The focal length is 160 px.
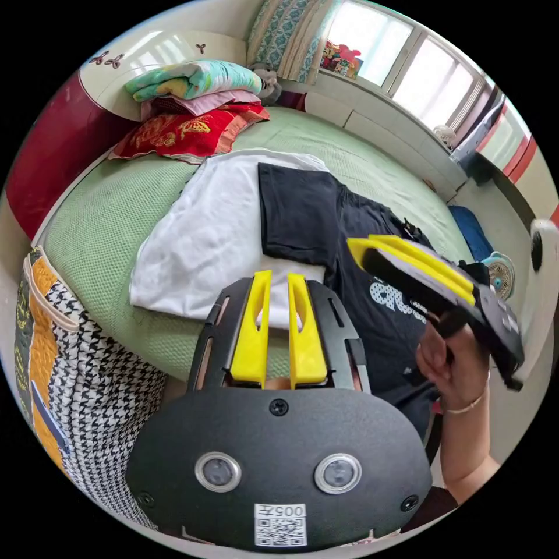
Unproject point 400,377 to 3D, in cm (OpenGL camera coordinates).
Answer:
(22.2, -17.7, -22.7)

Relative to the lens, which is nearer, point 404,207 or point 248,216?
point 248,216

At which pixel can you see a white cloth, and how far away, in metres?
[204, 239], 0.193 metres

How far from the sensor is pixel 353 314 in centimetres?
25.3

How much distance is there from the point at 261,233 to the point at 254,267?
0.052 meters

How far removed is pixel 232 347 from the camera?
70 millimetres

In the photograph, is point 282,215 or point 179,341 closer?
point 179,341

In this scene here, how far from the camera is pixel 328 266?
0.240 metres

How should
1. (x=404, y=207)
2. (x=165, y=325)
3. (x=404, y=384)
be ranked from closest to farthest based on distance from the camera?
(x=165, y=325), (x=404, y=384), (x=404, y=207)

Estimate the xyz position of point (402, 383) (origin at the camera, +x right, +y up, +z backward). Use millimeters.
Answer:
(229, -190, -225)

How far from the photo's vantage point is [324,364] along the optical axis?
0.216 ft

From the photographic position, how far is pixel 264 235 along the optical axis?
8.74 inches

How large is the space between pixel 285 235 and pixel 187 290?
151 mm

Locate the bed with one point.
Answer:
(99, 227)

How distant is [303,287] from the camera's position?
0.352ft

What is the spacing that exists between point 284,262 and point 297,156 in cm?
24.7

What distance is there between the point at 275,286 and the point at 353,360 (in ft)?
0.524

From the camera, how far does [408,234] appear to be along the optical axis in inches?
14.76

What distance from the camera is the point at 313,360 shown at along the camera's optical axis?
6.7cm

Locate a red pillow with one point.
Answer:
(186, 131)

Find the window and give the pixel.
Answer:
[402,64]
